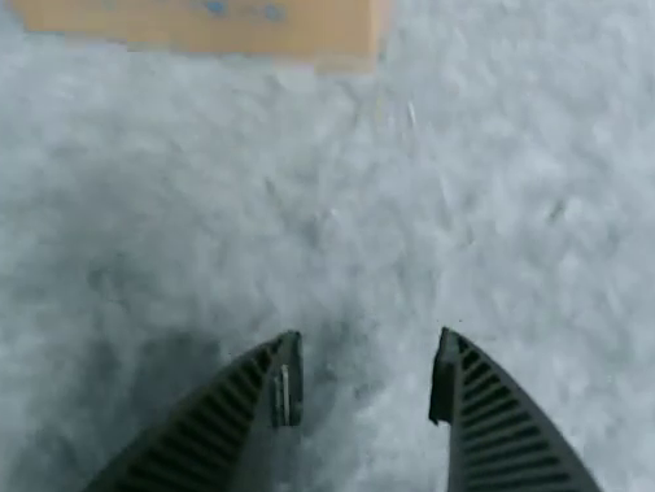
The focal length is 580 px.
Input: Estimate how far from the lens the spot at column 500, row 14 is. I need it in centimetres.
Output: I'd estimate 24 cm.
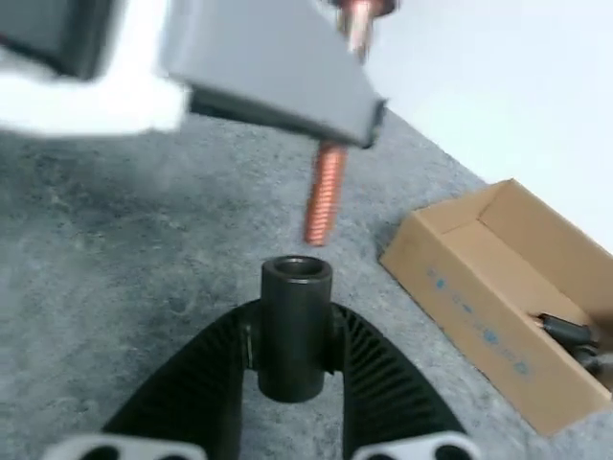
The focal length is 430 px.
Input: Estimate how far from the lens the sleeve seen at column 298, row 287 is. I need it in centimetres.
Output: I'd estimate 10 cm.
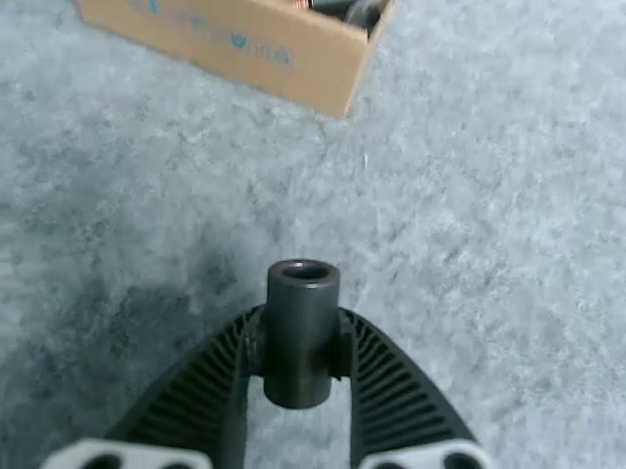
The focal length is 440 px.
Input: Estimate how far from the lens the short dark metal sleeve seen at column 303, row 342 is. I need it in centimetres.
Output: I'd estimate 11 cm.
